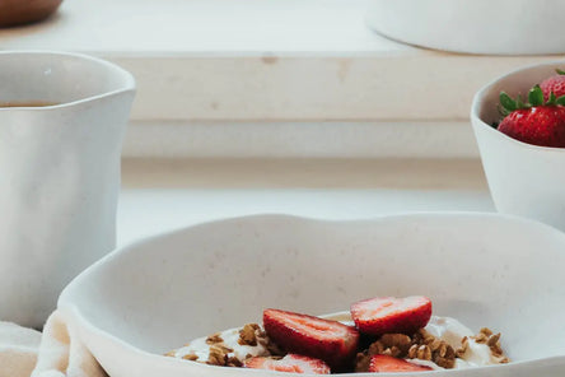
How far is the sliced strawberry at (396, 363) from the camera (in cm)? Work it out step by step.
Endpoints: (368, 368), (431, 368)
Physical span ≈ 2.2 cm
Span in the image = 431 − 368 = 63 px
Focal length ≈ 2290 px
Depth = focal length × physical span / span in the image = 2290 × 2.2 / 63 = 80.0 cm
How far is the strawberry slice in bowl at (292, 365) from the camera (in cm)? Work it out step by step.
Endpoints: (243, 362), (328, 365)
Physical span ≈ 3.0 cm
Span in the image = √((328 − 243)² + (365 − 362)²) = 85 px
Depth = focal length × physical span / span in the image = 2290 × 3.0 / 85 = 80.8 cm
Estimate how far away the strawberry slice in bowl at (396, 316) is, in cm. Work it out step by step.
Endpoints: (350, 317), (432, 310)
Physical span ≈ 3.0 cm
Span in the image = √((432 − 350)² + (317 − 310)²) = 82 px
Depth = focal length × physical span / span in the image = 2290 × 3.0 / 82 = 83.8 cm
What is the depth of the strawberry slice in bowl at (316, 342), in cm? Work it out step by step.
Endpoints: (262, 323), (356, 350)
Physical span ≈ 3.6 cm
Span in the image = √((356 − 262)² + (350 − 323)²) = 98 px
Depth = focal length × physical span / span in the image = 2290 × 3.6 / 98 = 84.1 cm
